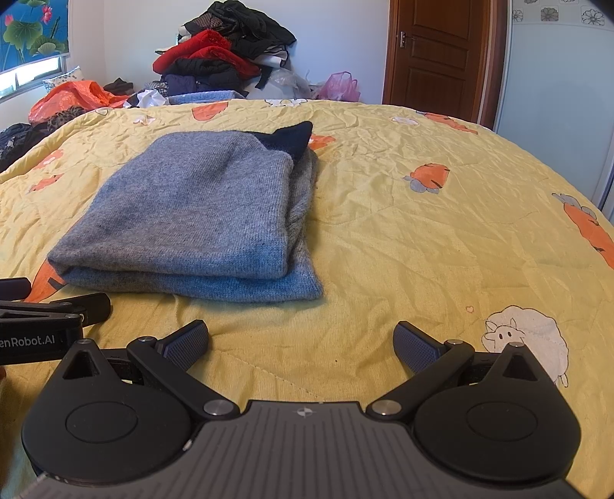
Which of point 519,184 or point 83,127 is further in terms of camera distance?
point 83,127

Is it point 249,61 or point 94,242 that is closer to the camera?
point 94,242

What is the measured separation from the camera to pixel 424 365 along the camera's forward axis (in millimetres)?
98

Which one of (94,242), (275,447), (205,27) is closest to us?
(275,447)

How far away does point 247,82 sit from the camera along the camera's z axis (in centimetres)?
158.2

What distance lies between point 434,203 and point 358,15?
90.47 inches

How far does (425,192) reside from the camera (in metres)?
0.274

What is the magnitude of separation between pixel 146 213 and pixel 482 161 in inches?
18.39

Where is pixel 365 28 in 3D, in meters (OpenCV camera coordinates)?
(0.486, -1.793, 1.680)

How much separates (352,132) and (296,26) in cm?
205.0

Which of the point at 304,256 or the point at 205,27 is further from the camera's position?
the point at 205,27

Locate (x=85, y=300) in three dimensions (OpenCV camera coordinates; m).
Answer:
(-0.126, 0.025, 0.129)

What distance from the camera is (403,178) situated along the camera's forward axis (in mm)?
298

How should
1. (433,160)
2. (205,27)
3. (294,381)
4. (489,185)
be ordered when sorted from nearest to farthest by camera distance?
(294,381) < (489,185) < (433,160) < (205,27)

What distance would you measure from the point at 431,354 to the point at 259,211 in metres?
0.119

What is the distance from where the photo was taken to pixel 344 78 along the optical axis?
1725 millimetres

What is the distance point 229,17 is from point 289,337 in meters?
2.056

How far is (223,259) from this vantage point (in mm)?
145

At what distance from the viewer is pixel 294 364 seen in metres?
0.131

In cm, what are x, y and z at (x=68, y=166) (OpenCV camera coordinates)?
(-42.6, -16.5, 36.9)

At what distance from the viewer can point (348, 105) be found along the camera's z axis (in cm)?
62.1

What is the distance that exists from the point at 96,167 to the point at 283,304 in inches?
15.37

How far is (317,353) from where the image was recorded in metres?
0.136
